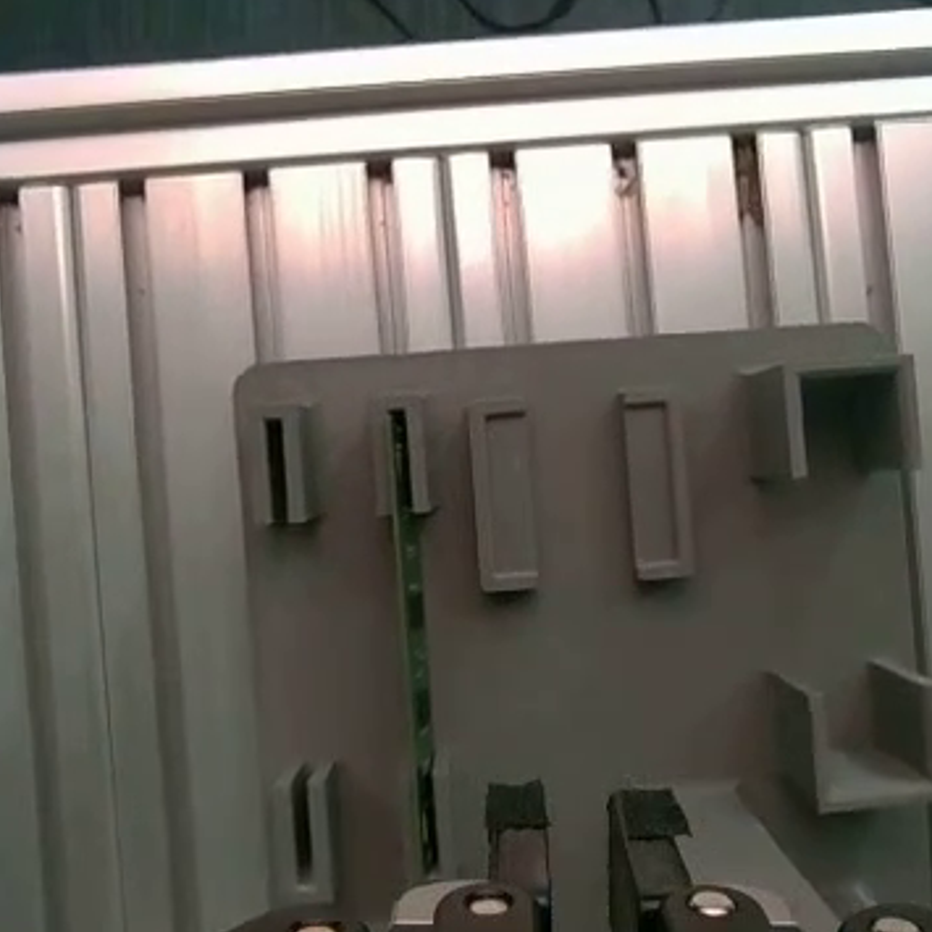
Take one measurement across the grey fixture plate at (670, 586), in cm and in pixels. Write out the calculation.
Physical span ≈ 20.6 cm
Opposite edges: (260, 711), (914, 663)
Span in the image = sqrt((914 - 260)^2 + (711 - 663)^2) = 656 px
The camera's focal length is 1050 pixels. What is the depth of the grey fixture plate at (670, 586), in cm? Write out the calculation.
Distance from the camera = focal length * physical span / span in the image = 1050 * 20.6 / 656 = 33.0 cm
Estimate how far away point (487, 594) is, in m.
0.325
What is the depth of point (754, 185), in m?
0.343
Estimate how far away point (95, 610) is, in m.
0.328
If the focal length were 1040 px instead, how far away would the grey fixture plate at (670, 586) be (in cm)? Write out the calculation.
Distance from the camera = focal length * physical span / span in the image = 1040 * 20.6 / 656 = 32.7 cm
